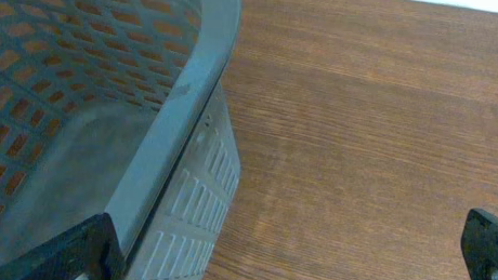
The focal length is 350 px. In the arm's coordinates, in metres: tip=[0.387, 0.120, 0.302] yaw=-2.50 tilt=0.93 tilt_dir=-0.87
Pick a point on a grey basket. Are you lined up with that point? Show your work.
Grey basket: at (88, 115)
Spot straight below the gripper: (311, 272)
Gap right in the image ~ -0.285 m
Gap up in the image ~ 0.179 m
Image right, in the arm's axes = (cos(yaw), sin(yaw)) = (cos(-2.50), sin(-2.50)) = (-0.801, -0.598)
Image up, in the arm's axes = (-sin(yaw), cos(yaw)) = (0.598, -0.801)
Move = gap right * image right + gap up * image up = -0.285 * (-0.801, -0.598) + 0.179 * (0.598, -0.801) = (0.335, 0.027) m
New position = tip + move = (0.387, 0.120) + (0.335, 0.027) = (0.722, 0.147) m
Distance to move = sqrt(0.335**2 + 0.027**2) = 0.336 m
Lined up (within 0.02 m)? 0.336 >= 0.02, so no
